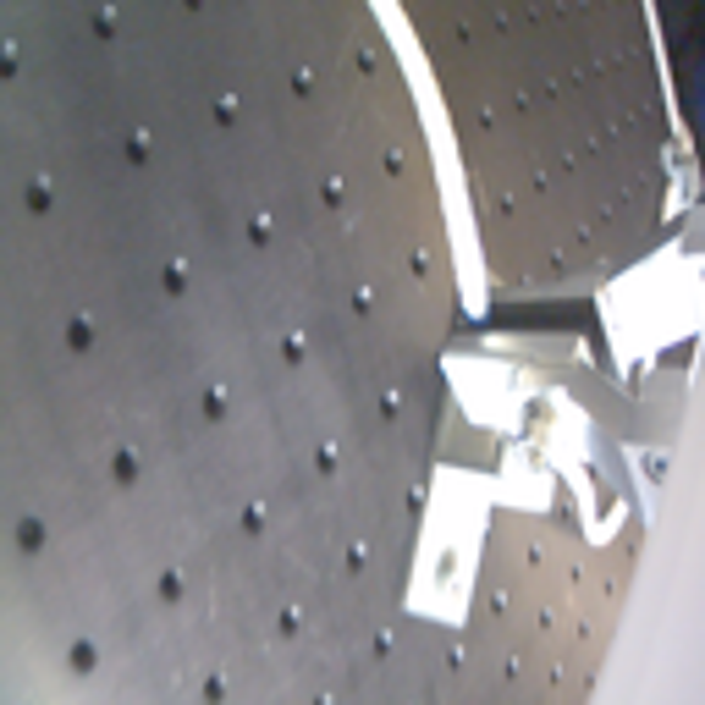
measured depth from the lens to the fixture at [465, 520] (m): 0.185
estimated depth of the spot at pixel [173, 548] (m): 0.131
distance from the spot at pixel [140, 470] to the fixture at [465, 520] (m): 0.105
